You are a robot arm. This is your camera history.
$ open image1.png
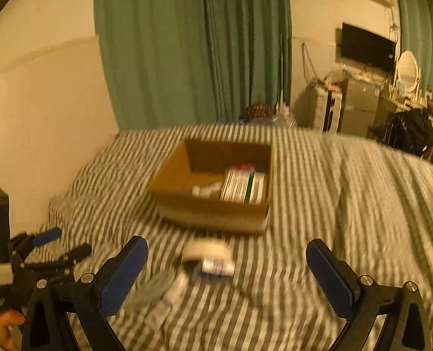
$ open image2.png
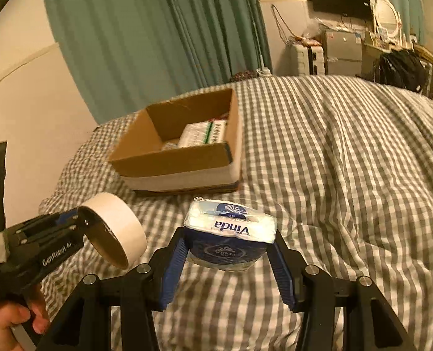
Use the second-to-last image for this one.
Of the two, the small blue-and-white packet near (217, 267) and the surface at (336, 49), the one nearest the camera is the small blue-and-white packet near (217, 267).
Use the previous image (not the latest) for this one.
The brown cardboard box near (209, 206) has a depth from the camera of 32 centimeters.
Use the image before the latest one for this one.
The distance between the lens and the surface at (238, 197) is 33 centimeters.
